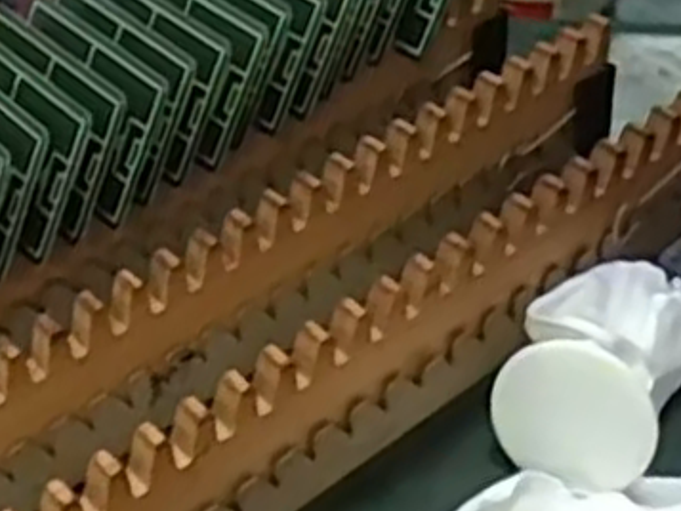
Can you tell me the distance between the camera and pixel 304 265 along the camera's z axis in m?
0.41

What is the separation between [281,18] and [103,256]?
0.336 ft

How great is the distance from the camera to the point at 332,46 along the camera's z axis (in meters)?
0.45

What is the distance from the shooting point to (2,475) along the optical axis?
0.36 metres

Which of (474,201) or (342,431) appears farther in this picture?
(474,201)

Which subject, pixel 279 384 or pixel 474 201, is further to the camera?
pixel 474 201

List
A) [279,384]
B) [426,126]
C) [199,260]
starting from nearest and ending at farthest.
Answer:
[279,384] → [199,260] → [426,126]

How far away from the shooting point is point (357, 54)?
18.30 inches

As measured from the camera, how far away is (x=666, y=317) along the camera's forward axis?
41.0 cm

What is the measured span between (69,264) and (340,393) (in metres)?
0.11

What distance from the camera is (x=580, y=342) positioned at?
0.39 m

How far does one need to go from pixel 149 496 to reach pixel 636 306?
178 millimetres

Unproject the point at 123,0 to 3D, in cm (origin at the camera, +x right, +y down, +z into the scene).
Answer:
(-7.6, -8.9, 43.3)

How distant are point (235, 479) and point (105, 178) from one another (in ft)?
0.36

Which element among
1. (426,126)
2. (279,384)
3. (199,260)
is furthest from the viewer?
(426,126)

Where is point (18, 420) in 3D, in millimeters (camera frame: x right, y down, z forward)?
(-94, 48, 359)

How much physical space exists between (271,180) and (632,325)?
144 mm

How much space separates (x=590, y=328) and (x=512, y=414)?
0.04 m

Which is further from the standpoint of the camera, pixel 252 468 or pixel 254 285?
pixel 254 285

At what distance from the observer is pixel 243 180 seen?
0.46 m

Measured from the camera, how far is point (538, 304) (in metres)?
0.41

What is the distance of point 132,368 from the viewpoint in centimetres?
38.1

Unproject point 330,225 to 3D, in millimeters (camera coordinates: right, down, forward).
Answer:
(-3, -10, 414)
